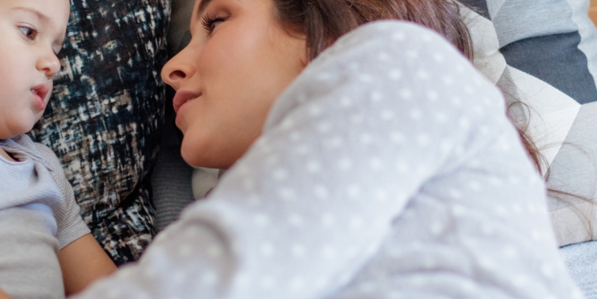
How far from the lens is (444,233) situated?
652 millimetres

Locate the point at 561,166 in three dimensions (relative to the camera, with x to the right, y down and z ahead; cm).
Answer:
(37, 2, 111)

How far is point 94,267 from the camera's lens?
99 centimetres

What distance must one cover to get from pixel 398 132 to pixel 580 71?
64 cm

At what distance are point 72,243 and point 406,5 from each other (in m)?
0.51

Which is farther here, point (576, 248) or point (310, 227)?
point (576, 248)

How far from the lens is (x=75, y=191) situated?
1.05 metres

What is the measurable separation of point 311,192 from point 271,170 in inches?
1.5

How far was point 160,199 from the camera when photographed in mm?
1137

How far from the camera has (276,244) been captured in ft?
1.91

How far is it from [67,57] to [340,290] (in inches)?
23.1

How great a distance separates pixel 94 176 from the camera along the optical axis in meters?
1.06

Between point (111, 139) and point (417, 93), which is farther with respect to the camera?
point (111, 139)

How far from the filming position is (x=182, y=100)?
0.98m

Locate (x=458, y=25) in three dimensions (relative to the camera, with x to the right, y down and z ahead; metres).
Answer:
(0.22, -0.17, 1.07)

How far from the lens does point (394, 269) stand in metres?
0.64

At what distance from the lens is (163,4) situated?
1.10 metres

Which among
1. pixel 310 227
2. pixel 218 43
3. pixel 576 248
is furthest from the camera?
pixel 576 248

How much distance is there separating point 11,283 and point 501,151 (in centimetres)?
54

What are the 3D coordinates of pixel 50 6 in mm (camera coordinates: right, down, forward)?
(-315, -181, 993)

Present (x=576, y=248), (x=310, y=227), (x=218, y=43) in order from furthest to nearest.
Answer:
(x=576, y=248), (x=218, y=43), (x=310, y=227)

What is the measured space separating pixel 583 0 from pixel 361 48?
0.68 m

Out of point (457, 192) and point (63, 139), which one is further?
point (63, 139)
